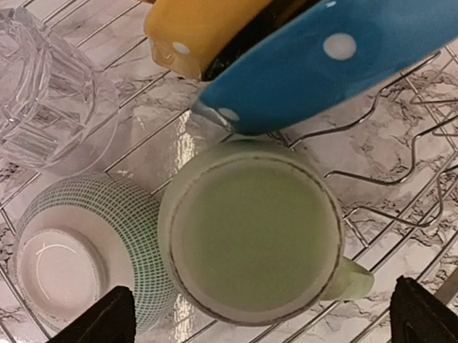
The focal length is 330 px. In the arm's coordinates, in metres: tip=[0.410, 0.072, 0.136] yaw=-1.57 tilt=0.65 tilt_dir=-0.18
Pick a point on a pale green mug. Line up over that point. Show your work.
Pale green mug: at (251, 243)
Where the gripper would land: (260, 305)
Error right in the picture ≈ -0.003 m
Error up in the picture ≈ 0.021 m
Picture right, in the arm's axes = (cos(yaw), sin(yaw)) = (cos(-1.57), sin(-1.57)) = (0.001, -1.000)
Picture up, in the arm's axes = (-sin(yaw), cos(yaw)) = (1.000, 0.001)
Move = error right × picture right + error up × picture up = -0.003 × (0.001, -1.000) + 0.021 × (1.000, 0.001) = (0.021, 0.003) m
Target = tip + move = (0.410, 0.072) + (0.021, 0.003) = (0.431, 0.075) m
Distance to move = √(0.021² + 0.003²) = 0.021 m
Lined up already (within 0.02 m)? 0.021 ≥ 0.02, so no
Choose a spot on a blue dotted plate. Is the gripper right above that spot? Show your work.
Blue dotted plate: at (388, 21)
Where the gripper would land: (260, 305)
Error right in the picture ≈ 0.022 m
Error up in the picture ≈ 0.071 m
Picture right, in the arm's axes = (cos(yaw), sin(yaw)) = (cos(-1.57), sin(-1.57)) = (0.001, -1.000)
Picture up, in the arm's axes = (-sin(yaw), cos(yaw)) = (1.000, 0.001)
Move = error right × picture right + error up × picture up = 0.022 × (0.001, -1.000) + 0.071 × (1.000, 0.001) = (0.071, -0.022) m
Target = tip + move = (0.410, 0.072) + (0.071, -0.022) = (0.481, 0.050) m
Distance to move = √(0.071² + (-0.022)²) = 0.074 m
Lined up (within 0.02 m)? 0.074 ≥ 0.02, so no
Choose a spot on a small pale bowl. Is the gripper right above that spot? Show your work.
Small pale bowl: at (86, 248)
Where the gripper would land: (260, 305)
Error right in the picture ≈ -0.075 m
Error up in the picture ≈ 0.011 m
Picture right, in the arm's axes = (cos(yaw), sin(yaw)) = (cos(-1.57), sin(-1.57)) = (0.001, -1.000)
Picture up, in the arm's axes = (-sin(yaw), cos(yaw)) = (1.000, 0.001)
Move = error right × picture right + error up × picture up = -0.075 × (0.001, -1.000) + 0.011 × (1.000, 0.001) = (0.011, 0.075) m
Target = tip + move = (0.410, 0.072) + (0.011, 0.075) = (0.421, 0.147) m
Distance to move = √(0.011² + 0.075²) = 0.076 m
Lined up (within 0.02 m)? 0.076 ≥ 0.02, so no
